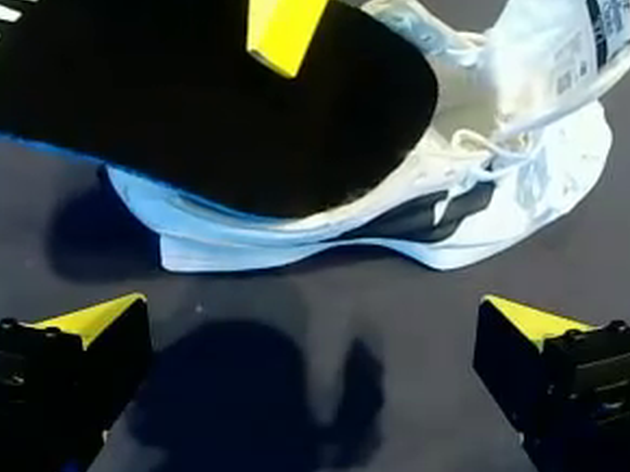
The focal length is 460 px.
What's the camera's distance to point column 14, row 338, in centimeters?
8.1 centimeters

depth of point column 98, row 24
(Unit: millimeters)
85 millimeters

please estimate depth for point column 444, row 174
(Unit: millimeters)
171 millimeters

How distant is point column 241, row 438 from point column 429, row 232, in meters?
0.150 meters

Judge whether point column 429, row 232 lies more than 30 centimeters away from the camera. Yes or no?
No

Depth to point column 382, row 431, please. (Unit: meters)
0.245 meters

